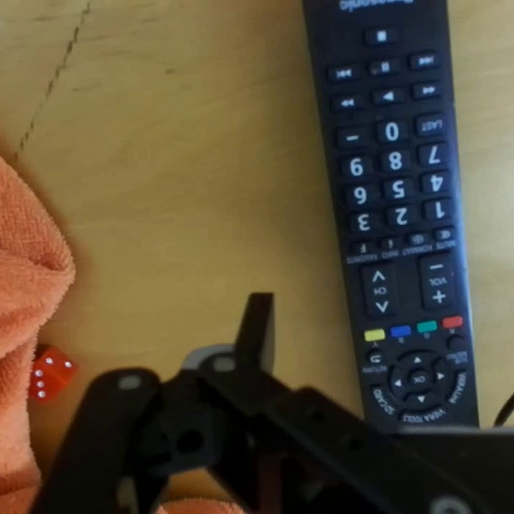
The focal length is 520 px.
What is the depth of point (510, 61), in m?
0.21
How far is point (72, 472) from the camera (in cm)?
8.3
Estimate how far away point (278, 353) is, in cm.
24.4
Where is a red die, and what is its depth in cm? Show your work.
Position in the image: (51, 373)
Edges: (33, 363), (62, 388)
Span in pixels = √((62 - 33)² + (388 - 363)²) = 38 px
Real span ≈ 1.6 cm
Depth = focal length · real span / span in pixels = 520 · 1.6 / 38 = 21.9 cm
